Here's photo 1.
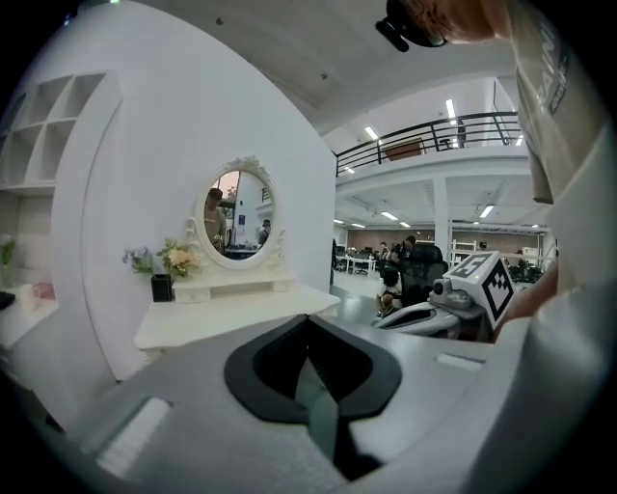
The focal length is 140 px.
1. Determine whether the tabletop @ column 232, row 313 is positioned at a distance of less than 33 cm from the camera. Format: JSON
{"estimate": false}
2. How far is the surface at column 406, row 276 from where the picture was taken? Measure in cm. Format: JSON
{"estimate_cm": 141.0}
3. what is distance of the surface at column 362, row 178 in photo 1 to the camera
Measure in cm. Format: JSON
{"estimate_cm": 334.1}
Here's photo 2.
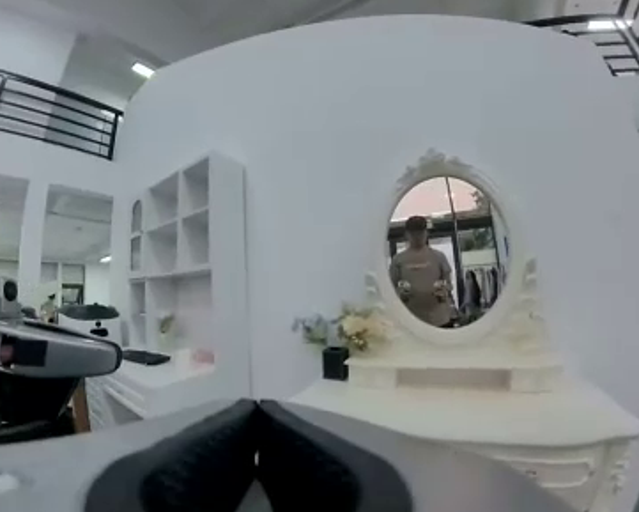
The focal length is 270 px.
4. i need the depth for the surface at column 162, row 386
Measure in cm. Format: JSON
{"estimate_cm": 93.5}
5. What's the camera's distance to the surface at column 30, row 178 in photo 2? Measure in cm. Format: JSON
{"estimate_cm": 175.8}
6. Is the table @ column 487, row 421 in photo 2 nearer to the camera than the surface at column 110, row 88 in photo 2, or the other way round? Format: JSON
{"estimate": "table @ column 487, row 421 in photo 2"}
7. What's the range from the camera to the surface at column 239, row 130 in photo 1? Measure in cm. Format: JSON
{"estimate_cm": 80.1}
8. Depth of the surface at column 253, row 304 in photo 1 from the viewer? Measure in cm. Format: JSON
{"estimate_cm": 71.8}
